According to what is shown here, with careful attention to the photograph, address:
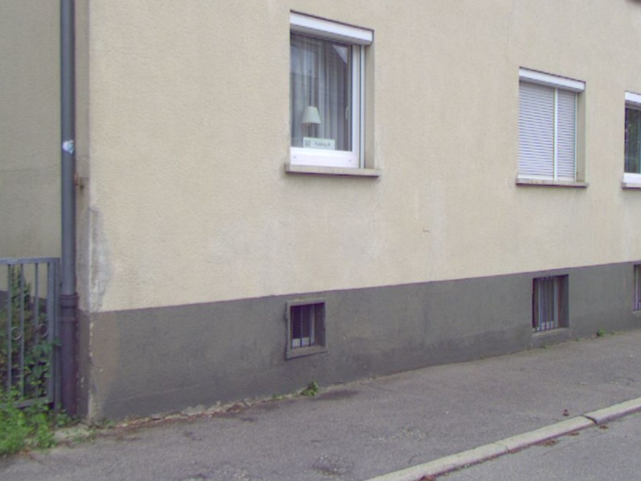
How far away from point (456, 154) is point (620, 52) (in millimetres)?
4401

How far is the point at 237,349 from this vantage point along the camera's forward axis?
6882 mm

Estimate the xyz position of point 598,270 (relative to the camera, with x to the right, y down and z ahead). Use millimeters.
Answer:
(3963, 416, 11627)

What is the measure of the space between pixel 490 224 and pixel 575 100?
9.31 feet

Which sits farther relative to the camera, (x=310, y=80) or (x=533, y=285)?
(x=533, y=285)

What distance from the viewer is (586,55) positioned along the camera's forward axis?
1125cm

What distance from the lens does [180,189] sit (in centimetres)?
644

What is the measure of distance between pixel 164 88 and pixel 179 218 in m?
1.01

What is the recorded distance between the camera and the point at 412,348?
863 cm

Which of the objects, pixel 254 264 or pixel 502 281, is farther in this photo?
pixel 502 281

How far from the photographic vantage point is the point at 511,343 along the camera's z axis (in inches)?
394

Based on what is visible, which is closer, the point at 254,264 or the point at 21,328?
the point at 21,328

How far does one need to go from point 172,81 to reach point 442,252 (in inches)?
154

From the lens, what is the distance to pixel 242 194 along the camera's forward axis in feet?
22.7

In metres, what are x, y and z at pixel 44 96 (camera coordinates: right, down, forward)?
(-2.24, -1.12, 6.36)

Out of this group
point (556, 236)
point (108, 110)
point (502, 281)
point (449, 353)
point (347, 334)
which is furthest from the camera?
point (556, 236)

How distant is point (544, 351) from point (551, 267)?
4.10 feet

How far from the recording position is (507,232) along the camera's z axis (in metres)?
9.93

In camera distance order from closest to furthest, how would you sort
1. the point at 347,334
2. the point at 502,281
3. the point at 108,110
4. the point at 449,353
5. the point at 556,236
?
the point at 108,110, the point at 347,334, the point at 449,353, the point at 502,281, the point at 556,236

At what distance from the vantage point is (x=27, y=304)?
21.5 ft

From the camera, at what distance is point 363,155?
8.20m

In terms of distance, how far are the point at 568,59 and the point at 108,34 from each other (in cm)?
705

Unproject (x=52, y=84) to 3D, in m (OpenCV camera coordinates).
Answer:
(-2.13, -1.19, 6.23)
